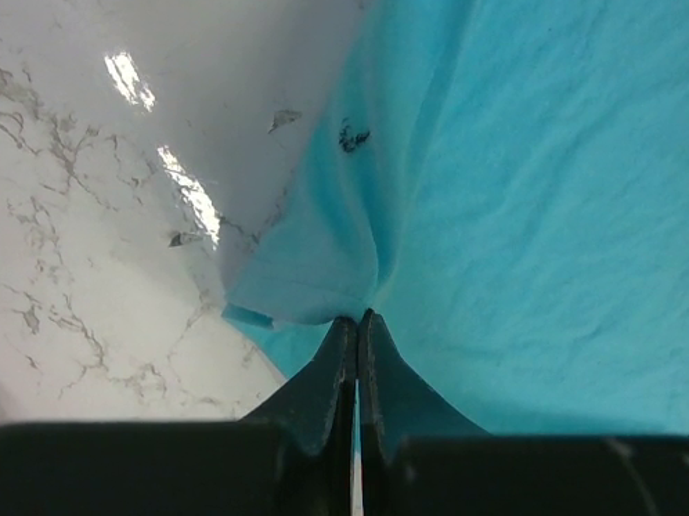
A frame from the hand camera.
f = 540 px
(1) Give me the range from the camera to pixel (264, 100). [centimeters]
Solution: ~20.7 cm
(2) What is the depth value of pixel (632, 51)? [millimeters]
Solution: ~232 mm
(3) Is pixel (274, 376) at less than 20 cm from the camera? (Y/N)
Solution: N
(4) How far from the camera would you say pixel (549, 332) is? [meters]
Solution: ~0.302 m
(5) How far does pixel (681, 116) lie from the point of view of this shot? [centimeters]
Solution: ~25.5 cm
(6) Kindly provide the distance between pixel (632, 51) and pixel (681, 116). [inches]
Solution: ~1.9 in
